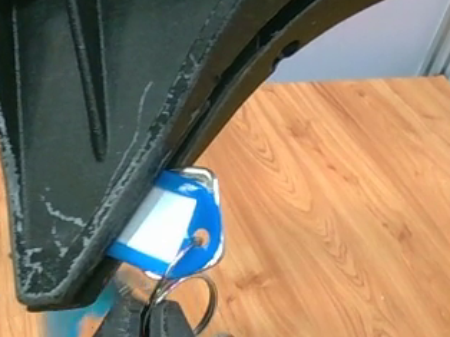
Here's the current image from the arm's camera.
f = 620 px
the blue-tagged key physical width: 2.0 cm
the blue-tagged key distance from lens: 13.1 cm
